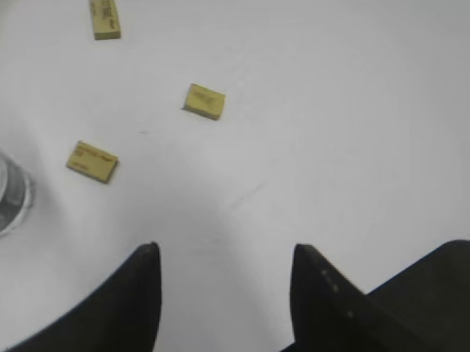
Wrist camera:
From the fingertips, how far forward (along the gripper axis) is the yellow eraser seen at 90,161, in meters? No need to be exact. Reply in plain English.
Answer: In the pointing direction, the distance still to close between the jaws and the yellow eraser seen at 90,161 is 0.18 meters.
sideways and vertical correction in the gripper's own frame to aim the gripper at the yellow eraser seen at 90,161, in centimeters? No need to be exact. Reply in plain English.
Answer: The alignment correction needed for the yellow eraser seen at 90,161 in the gripper's frame is 10 centimeters to the left and 3 centimeters down.
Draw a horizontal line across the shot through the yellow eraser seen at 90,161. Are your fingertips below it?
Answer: Yes.
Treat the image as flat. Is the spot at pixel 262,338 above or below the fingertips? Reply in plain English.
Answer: In the image, the spot at pixel 262,338 is below the fingertips.
